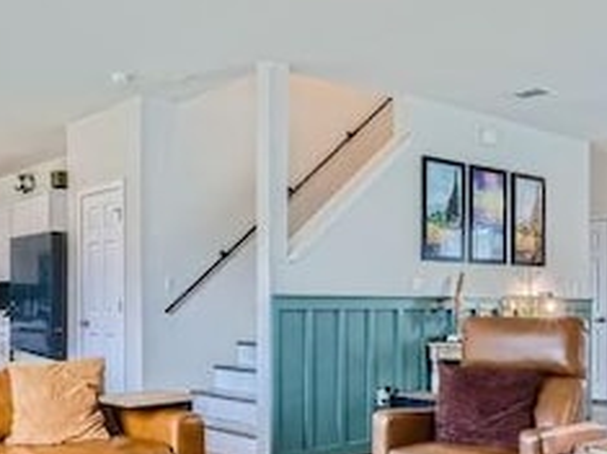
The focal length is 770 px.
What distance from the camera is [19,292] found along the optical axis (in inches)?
284

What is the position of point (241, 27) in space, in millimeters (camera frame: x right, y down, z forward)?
(-403, -1181, 4748)

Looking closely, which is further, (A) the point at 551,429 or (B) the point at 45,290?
(B) the point at 45,290

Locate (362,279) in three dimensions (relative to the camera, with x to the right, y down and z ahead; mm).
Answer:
(407, 421, 6216)

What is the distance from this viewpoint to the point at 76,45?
4841mm

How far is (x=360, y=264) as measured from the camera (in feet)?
20.4

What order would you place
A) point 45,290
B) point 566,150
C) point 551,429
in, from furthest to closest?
1. point 566,150
2. point 45,290
3. point 551,429

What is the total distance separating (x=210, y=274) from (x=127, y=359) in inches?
40.6

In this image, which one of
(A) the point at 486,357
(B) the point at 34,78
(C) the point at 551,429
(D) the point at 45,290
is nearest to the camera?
(C) the point at 551,429

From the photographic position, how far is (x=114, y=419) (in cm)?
366

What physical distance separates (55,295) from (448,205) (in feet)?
11.4

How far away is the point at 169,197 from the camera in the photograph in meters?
6.33

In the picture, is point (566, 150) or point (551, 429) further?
point (566, 150)

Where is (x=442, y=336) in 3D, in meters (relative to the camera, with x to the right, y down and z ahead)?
(1.10, 0.94, 6.86)

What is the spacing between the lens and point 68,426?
3.40 meters

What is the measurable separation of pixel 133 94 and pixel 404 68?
2.02 m

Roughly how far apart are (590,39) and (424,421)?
284 cm

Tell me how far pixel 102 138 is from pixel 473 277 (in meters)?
3.50

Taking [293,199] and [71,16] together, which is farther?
[293,199]

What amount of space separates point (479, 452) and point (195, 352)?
3267 millimetres

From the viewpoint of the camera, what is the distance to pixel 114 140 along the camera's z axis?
6.44m

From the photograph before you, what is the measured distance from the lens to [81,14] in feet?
14.2

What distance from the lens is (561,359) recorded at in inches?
159
